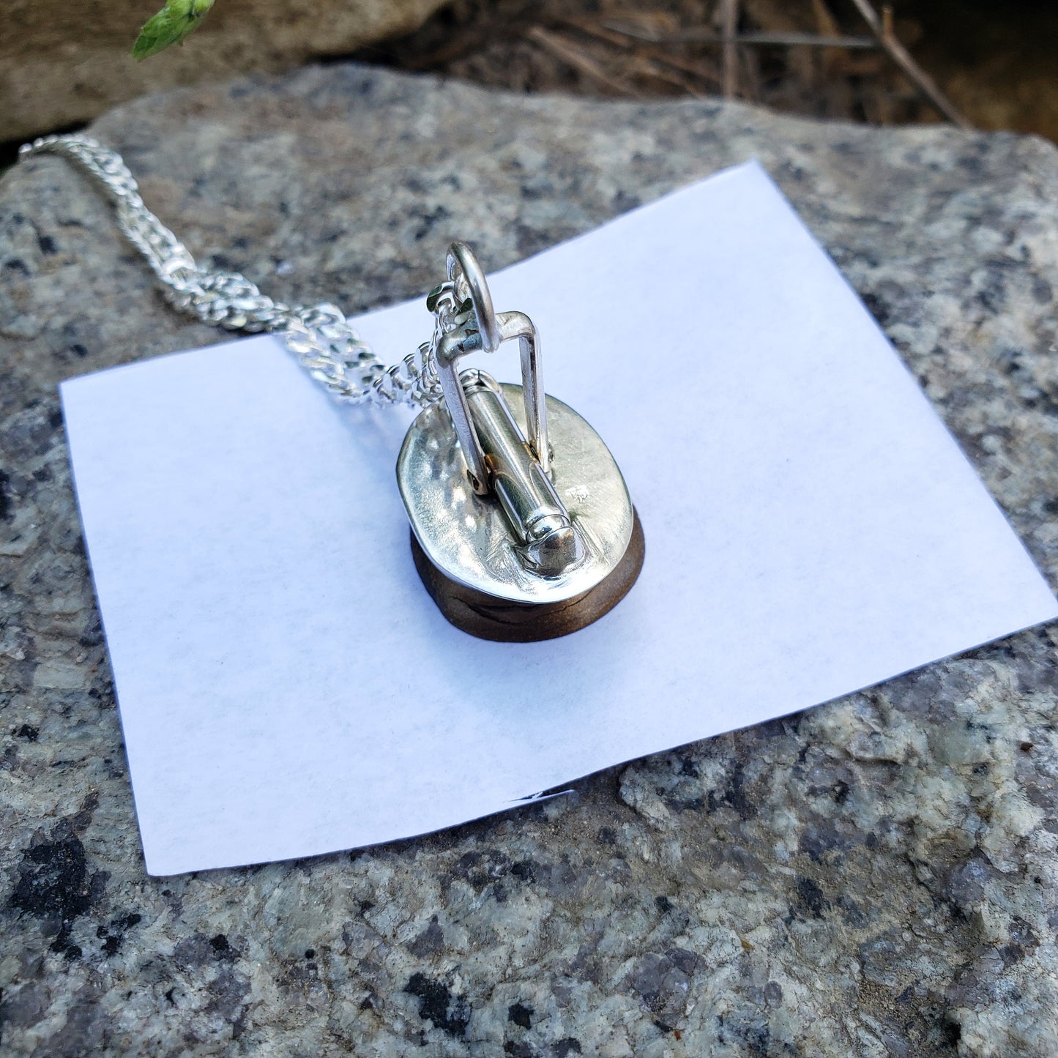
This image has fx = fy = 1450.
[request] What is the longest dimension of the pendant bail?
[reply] 0.8 inches
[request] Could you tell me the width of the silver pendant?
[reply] 0.7 inches
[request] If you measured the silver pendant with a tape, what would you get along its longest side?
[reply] 1.3 inches
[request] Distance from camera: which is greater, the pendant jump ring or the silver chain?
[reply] The silver chain
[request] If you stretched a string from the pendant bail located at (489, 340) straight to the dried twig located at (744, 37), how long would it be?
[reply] 4.1 inches
